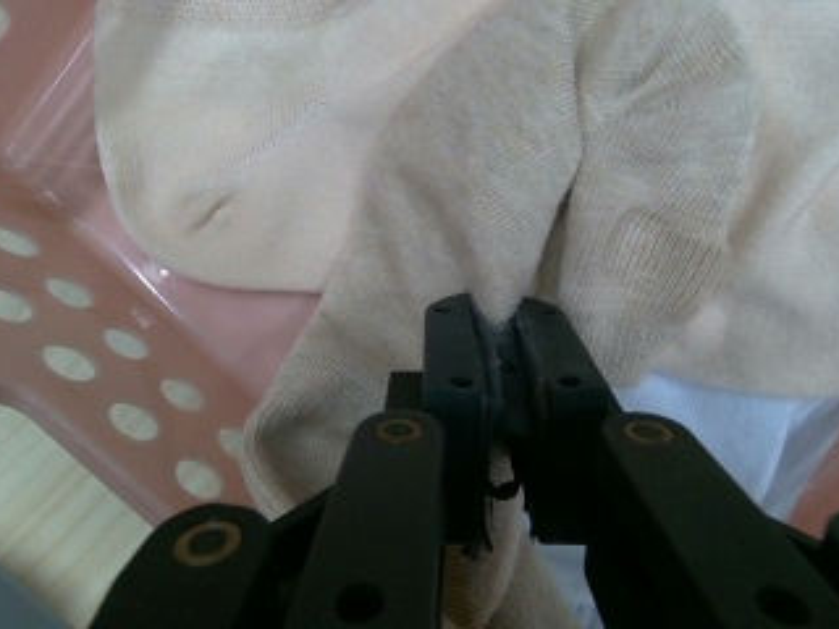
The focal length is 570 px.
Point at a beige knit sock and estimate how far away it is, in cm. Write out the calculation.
Location: (588, 93)
Edges: (366, 201), (662, 336)
Apparent size = √((662 - 366)² + (336 - 201)²) = 325 px
Physical size ≈ 5.9 cm
Distance = focal length · physical size / apparent size = 570 · 5.9 / 325 = 10.3 cm
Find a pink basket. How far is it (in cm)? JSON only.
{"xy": [40, 321], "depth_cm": 10.1}
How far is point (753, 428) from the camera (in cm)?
11.3
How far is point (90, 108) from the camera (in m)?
0.126
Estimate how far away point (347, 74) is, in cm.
11.9
